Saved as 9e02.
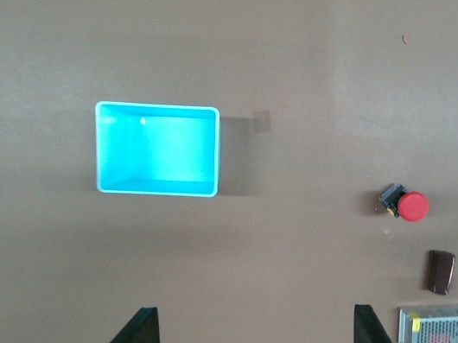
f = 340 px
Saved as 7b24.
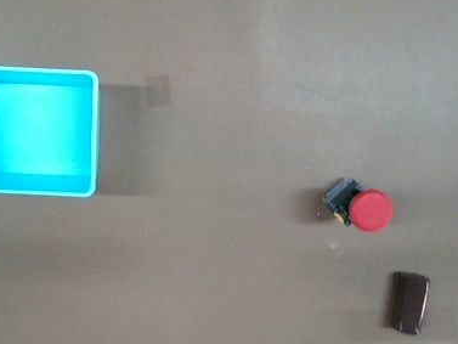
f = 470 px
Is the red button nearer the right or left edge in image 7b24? right
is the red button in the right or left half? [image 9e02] right
